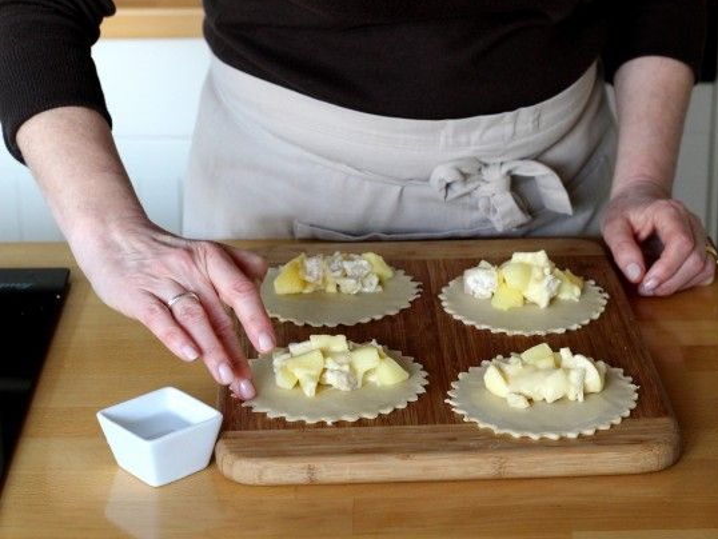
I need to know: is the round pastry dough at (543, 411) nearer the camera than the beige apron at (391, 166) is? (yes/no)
Yes
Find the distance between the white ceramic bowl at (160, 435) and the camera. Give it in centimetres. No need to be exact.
The white ceramic bowl at (160, 435) has a depth from the camera of 131 centimetres.
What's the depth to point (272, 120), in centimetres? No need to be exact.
In this image, the depth of point (272, 120) is roughly 163 centimetres.
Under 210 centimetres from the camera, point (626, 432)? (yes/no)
Yes
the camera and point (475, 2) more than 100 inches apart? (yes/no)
No
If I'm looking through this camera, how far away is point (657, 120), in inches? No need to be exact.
The z-distance from the camera to point (657, 120) is 66 inches.
